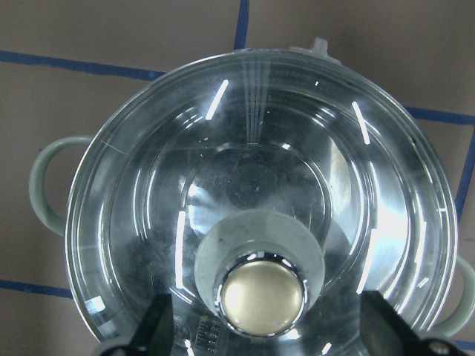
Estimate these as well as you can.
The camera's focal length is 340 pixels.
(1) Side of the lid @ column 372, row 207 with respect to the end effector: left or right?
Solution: right
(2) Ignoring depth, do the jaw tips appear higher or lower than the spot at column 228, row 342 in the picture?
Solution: higher
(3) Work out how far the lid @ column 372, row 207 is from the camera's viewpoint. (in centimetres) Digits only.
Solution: 22.2
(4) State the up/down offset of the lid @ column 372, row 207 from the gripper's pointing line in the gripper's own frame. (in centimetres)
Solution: 3.3 up
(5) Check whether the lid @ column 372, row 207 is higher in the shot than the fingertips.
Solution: yes
